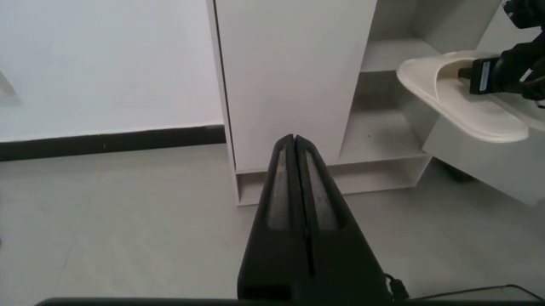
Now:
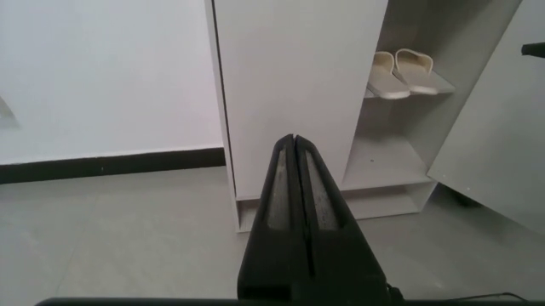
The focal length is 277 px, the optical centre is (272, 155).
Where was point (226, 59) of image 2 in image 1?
[225, 32]
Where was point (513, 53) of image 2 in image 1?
[506, 26]
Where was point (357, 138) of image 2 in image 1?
[352, 115]
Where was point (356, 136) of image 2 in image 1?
[351, 114]
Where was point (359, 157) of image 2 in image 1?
[356, 133]
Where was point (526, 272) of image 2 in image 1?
[512, 241]
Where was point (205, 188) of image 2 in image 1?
[206, 164]
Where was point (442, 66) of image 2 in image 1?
[437, 39]
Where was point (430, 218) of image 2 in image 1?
[424, 191]
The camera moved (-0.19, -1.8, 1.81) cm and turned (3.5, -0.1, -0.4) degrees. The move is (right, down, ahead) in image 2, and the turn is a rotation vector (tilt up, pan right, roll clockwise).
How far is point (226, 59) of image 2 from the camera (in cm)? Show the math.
Match in image 1: (225, 32)
Lens distortion: small
Corrected for the turn = (225, 32) rotated by (-3.5, 0.1, 0.4) degrees = (227, 51)
Shift in y = 51 - 59 = -8 px, too small to triangulate
Depth: about 38.7 cm
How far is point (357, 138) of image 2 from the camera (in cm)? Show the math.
Match in image 1: (352, 115)
Lens distortion: small
Corrected for the turn = (352, 115) rotated by (-3.5, 0.1, 0.4) degrees = (352, 133)
Shift in x = 352 - 357 = -5 px, too small to triangulate
Depth: about 73.8 cm
